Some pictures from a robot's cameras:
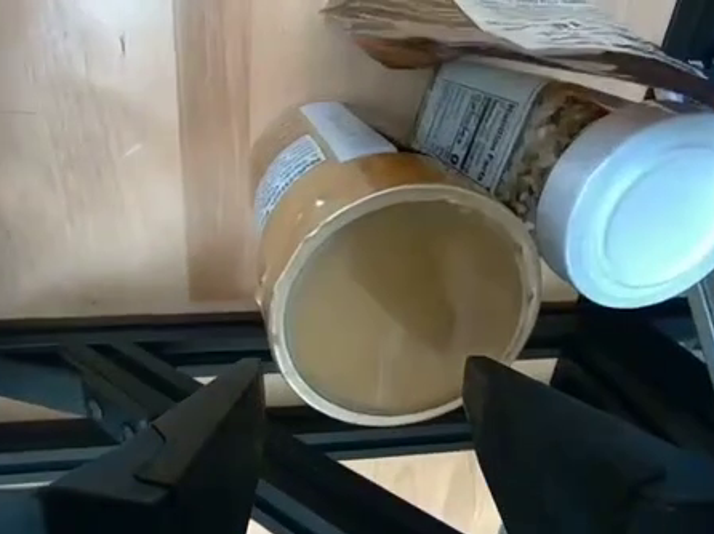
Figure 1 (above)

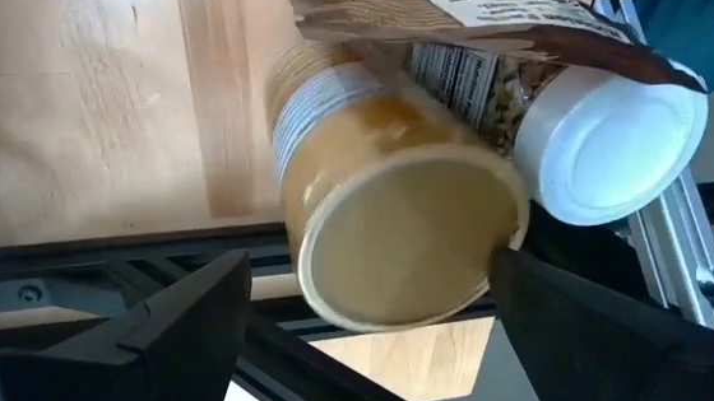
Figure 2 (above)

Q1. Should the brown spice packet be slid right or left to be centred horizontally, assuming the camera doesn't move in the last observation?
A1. left

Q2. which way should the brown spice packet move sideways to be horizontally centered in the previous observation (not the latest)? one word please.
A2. left

